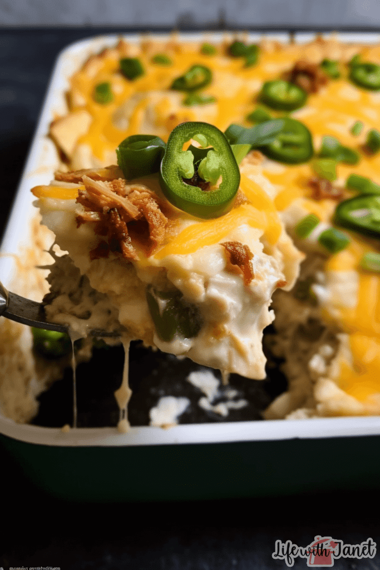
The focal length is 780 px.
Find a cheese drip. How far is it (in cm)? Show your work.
Position in the image: (124, 392)
Edge pixels: (122, 432), (125, 338)
Apparent size = sqrt((125 - 122)^2 + (432 - 338)^2) = 94 px
Real size ≈ 3.3 cm
Depth = focal length * real size / apparent size = 780 * 3.3 / 94 = 27.4 cm
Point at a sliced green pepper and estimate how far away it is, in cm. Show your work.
Position in the image: (207, 167)
Edge pixels: (187, 123), (211, 216)
Apparent size = sqrt((211 - 187)^2 + (216 - 123)^2) = 96 px
Real size ≈ 3.1 cm
Depth = focal length * real size / apparent size = 780 * 3.1 / 96 = 25.2 cm
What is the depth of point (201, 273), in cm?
24.3
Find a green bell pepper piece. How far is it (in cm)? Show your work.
Position in the image: (172, 314)
Edge pixels: (146, 291), (196, 335)
Apparent size = sqrt((196 - 146)^2 + (335 - 291)^2) = 67 px
Real size ≈ 2.1 cm
Depth = focal length * real size / apparent size = 780 * 2.1 / 67 = 24.4 cm
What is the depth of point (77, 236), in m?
0.253
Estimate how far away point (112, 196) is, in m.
0.239
